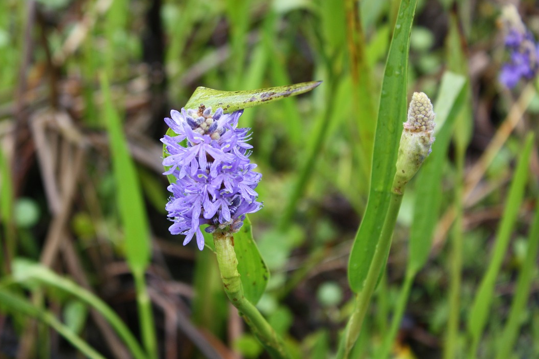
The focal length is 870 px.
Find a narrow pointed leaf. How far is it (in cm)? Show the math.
Pixel: (435, 169)
Opposite edges: (413, 271), (455, 75)
Apparent span = sqrt((455 - 413)^2 + (271 - 75)^2) = 200 px
True span: about 10.8 cm
Distance = focal length * true span / apparent span = 870 * 10.8 / 200 = 47.0 cm
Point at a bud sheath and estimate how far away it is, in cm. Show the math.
Pixel: (413, 140)
Opposite edges: (401, 193), (425, 95)
Apparent span = sqrt((425 - 401)^2 + (193 - 95)^2) = 101 px
True span: about 4.0 cm
Distance = focal length * true span / apparent span = 870 * 4.0 / 101 = 34.5 cm
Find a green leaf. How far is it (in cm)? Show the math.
Pixel: (501, 244)
Opposite edges: (471, 350), (532, 134)
Apparent span = sqrt((532 - 471)^2 + (350 - 134)^2) = 224 px
True span: about 12.6 cm
Distance = focal length * true span / apparent span = 870 * 12.6 / 224 = 48.9 cm
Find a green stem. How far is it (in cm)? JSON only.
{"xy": [369, 281], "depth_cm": 37.8}
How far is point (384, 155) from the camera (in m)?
0.370
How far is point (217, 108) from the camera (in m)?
0.340
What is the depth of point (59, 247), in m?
0.702
